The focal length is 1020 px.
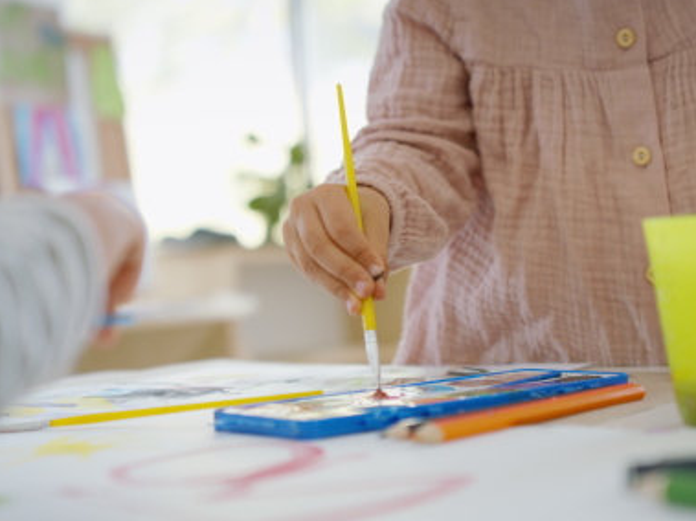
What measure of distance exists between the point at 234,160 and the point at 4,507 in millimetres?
2836

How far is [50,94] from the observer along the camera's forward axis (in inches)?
103

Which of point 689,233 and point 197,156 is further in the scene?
point 197,156

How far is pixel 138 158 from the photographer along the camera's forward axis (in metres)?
3.02

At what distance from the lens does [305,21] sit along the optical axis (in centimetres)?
347

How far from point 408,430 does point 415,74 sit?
0.61m

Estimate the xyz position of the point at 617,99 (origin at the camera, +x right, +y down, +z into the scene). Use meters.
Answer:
(0.27, -0.16, 1.00)

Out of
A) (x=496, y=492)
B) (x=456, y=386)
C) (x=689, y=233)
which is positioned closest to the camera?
(x=496, y=492)

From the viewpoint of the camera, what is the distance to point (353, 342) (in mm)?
3400

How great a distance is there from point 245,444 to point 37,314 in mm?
170

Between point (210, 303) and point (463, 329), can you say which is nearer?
point (463, 329)

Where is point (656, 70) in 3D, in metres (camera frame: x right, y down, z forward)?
(0.31, -0.19, 0.99)

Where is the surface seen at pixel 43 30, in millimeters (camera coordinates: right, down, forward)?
(-764, -579, 2589)

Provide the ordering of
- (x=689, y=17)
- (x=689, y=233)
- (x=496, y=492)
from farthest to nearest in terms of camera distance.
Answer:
(x=689, y=17) → (x=689, y=233) → (x=496, y=492)

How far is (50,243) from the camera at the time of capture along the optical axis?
384 millimetres

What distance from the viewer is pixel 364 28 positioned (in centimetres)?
341

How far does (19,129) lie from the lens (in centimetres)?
249

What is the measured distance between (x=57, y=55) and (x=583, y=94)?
1923mm

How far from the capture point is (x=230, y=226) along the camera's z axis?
3184 mm

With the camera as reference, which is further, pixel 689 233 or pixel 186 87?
pixel 186 87

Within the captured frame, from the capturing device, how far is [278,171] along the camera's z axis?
3045 mm

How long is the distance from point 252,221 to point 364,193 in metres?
2.35

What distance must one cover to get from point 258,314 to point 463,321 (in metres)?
2.19
